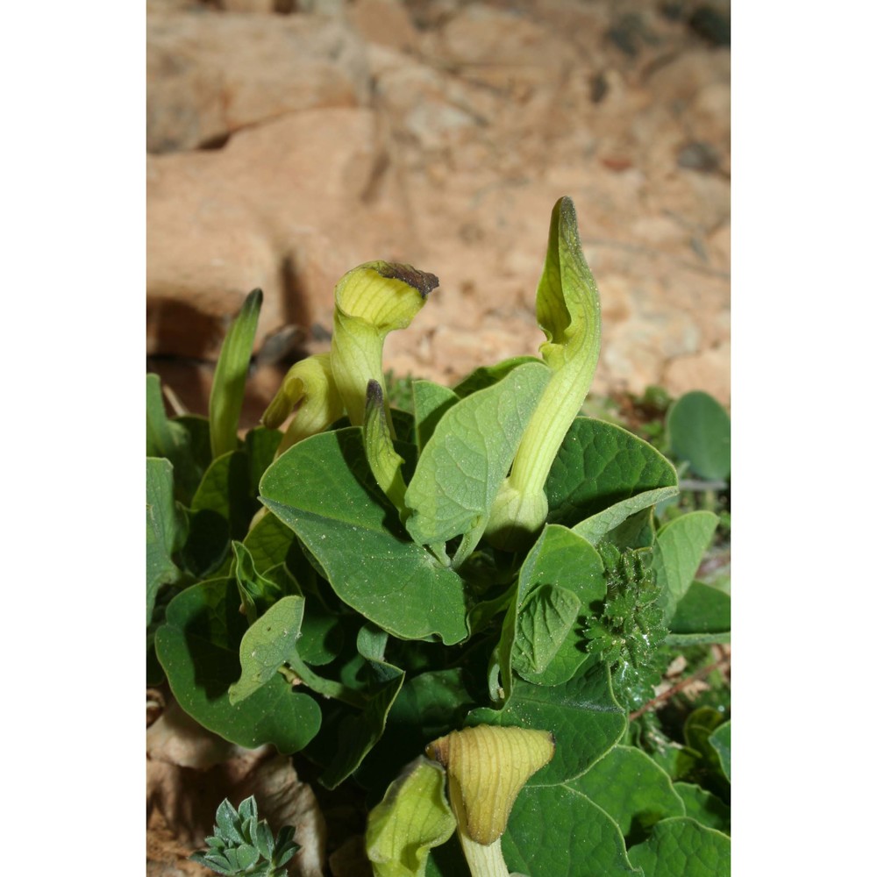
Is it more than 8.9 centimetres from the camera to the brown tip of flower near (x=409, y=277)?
Yes
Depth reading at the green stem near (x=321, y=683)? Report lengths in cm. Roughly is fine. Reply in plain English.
The camera is 20 centimetres from the green stem near (x=321, y=683).
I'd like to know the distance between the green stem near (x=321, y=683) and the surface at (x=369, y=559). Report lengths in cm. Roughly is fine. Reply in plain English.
It's about 3 centimetres.
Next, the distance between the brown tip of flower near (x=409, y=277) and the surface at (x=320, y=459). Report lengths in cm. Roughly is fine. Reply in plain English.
Roughly 3 centimetres in a straight line.
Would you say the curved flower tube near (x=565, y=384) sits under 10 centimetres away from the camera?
No
